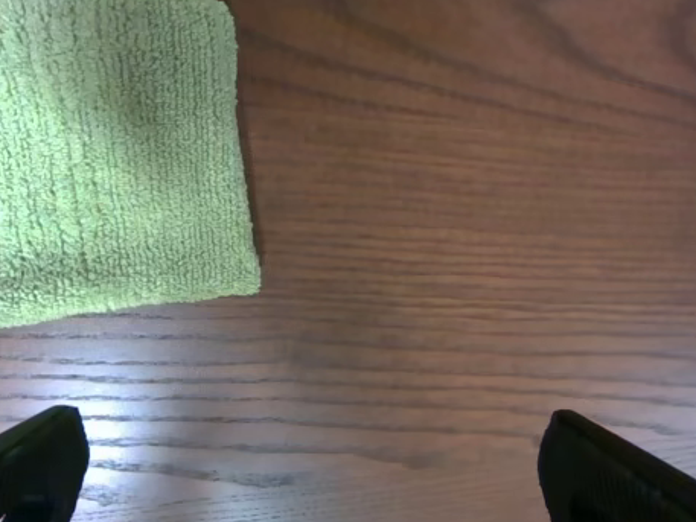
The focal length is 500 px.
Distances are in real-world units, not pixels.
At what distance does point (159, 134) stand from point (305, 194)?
0.076 meters

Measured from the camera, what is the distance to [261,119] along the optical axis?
0.218 meters

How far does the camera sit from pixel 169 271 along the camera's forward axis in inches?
7.56

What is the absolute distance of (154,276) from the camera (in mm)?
190

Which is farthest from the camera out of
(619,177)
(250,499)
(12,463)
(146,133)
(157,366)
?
(619,177)

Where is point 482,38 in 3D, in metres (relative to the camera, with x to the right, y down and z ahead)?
(0.064, -0.108, 0.243)

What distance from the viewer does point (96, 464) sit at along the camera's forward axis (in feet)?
0.739

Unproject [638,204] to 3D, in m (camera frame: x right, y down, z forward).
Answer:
(0.164, -0.032, 0.292)

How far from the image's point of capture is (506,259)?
0.272m

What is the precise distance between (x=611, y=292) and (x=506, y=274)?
0.239 feet

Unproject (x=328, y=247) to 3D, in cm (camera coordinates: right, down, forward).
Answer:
(-1.0, -0.7, 24.0)

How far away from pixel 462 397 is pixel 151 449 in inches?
6.55

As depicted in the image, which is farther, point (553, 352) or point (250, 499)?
point (553, 352)

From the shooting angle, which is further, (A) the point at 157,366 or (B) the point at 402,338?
(B) the point at 402,338

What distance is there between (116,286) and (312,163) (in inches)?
4.01

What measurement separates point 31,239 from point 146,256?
41mm

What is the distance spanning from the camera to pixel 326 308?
24.6 centimetres

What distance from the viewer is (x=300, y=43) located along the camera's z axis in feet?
0.712

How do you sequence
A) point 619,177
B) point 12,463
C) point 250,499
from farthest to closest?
point 619,177, point 250,499, point 12,463

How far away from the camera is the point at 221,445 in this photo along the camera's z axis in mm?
243

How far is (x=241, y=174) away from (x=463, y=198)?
118 millimetres

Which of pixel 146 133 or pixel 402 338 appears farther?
pixel 402 338

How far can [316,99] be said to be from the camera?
0.735ft
